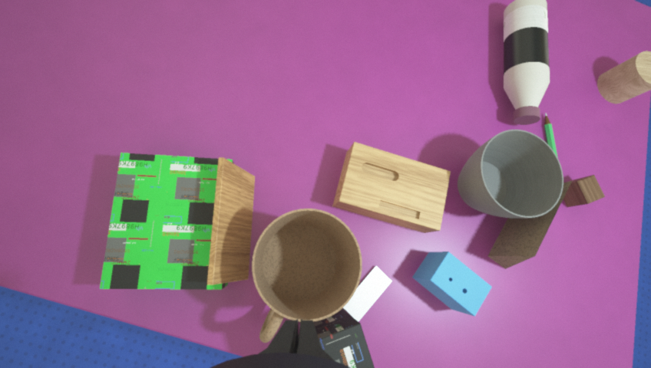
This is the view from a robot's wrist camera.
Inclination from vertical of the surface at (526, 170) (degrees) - 14 degrees
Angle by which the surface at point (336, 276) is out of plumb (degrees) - 6 degrees
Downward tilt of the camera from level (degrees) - 75 degrees
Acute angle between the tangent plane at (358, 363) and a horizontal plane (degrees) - 0 degrees
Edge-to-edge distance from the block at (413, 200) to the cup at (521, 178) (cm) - 2 cm
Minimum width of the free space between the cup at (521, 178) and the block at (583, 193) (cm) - 7 cm
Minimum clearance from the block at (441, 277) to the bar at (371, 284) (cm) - 3 cm
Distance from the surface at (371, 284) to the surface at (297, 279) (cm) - 9 cm
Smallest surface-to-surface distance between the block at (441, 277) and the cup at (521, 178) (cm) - 7 cm
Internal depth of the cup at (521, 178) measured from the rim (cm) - 7 cm
